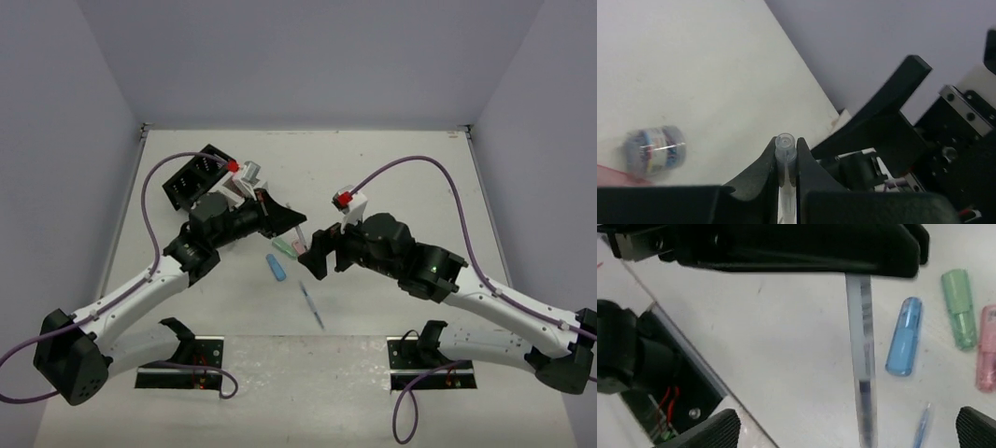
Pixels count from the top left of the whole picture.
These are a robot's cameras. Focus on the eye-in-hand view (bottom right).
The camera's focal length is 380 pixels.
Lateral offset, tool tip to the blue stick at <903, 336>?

Right by 5.5 cm

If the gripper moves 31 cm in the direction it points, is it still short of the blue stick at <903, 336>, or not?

No

